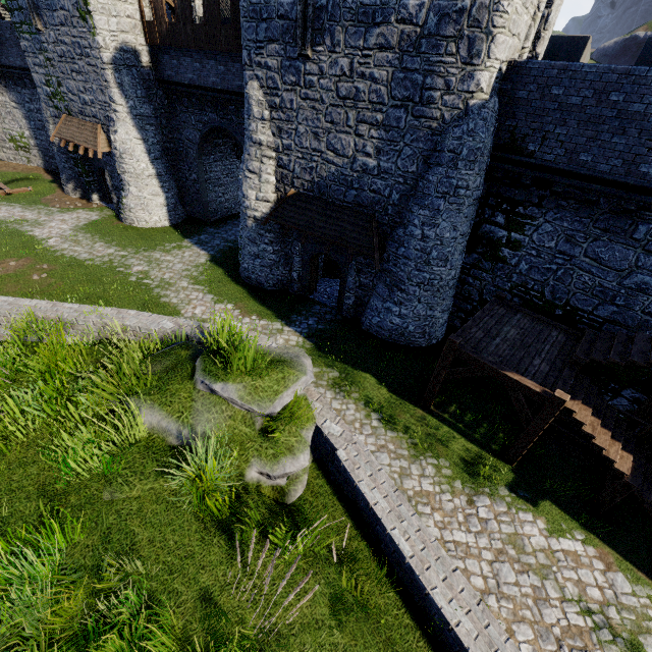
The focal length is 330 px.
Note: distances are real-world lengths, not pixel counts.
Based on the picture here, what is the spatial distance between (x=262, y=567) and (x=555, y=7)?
68.4 ft

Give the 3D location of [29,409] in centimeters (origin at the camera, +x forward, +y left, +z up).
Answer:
(504, 459, -128)

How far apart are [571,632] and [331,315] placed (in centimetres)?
1286

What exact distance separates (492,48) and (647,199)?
242 inches

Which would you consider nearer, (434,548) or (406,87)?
(434,548)

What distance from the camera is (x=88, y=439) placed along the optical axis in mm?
4918

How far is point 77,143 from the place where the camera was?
21469 millimetres

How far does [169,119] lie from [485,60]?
66.5 ft

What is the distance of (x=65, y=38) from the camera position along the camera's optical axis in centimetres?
1853

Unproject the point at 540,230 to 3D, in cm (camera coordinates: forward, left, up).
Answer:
(1177, -774, 344)

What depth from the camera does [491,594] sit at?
7551mm

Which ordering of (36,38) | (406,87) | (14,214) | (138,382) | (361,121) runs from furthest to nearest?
(14,214)
(36,38)
(361,121)
(406,87)
(138,382)

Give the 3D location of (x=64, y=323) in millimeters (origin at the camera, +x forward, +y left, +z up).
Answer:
(7363, 5902, 58)

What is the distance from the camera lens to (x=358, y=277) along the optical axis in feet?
50.2

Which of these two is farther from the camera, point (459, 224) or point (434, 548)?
point (459, 224)

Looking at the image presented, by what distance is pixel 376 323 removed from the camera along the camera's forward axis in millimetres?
14633

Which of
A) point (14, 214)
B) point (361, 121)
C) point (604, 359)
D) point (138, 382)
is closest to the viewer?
point (138, 382)

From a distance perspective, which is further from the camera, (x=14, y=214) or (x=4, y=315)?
(x=14, y=214)

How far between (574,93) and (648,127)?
7.08 feet

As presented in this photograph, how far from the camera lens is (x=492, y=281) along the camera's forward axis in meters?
13.7

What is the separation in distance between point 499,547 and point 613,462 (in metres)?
3.66

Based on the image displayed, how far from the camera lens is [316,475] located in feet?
17.9

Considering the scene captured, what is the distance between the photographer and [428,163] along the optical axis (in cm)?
1132
